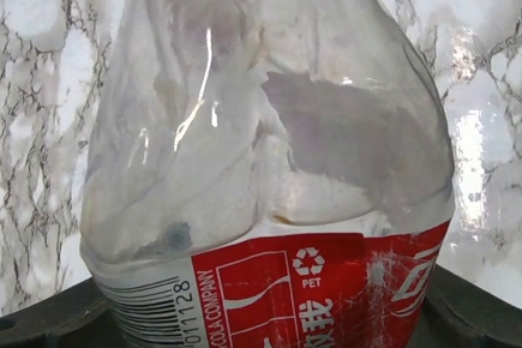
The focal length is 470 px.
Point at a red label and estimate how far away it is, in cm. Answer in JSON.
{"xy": [298, 309], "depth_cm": 7.4}
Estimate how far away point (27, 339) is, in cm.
6.5
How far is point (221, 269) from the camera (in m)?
0.069
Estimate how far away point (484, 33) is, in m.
0.290
